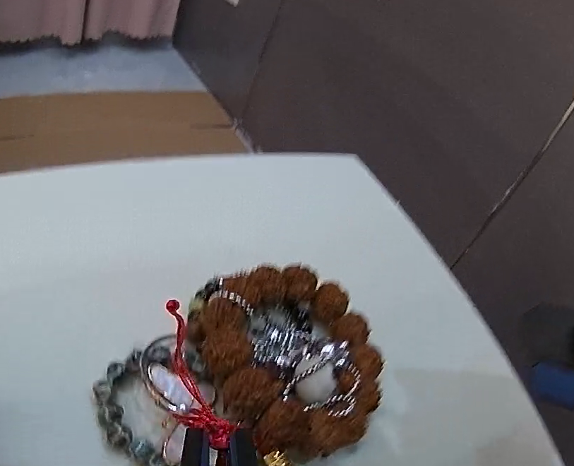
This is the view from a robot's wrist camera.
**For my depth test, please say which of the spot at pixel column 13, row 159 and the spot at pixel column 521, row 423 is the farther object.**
the spot at pixel column 13, row 159

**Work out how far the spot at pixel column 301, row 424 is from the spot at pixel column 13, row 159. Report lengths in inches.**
38.4 in

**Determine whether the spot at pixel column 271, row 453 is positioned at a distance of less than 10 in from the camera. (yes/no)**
yes

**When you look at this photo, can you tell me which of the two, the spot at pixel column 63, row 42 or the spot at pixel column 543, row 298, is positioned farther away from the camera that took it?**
the spot at pixel column 63, row 42

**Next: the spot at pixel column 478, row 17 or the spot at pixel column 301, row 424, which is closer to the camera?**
the spot at pixel column 301, row 424

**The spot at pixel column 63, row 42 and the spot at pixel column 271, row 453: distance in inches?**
62.3 in

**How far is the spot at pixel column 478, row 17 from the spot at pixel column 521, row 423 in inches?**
24.0 in

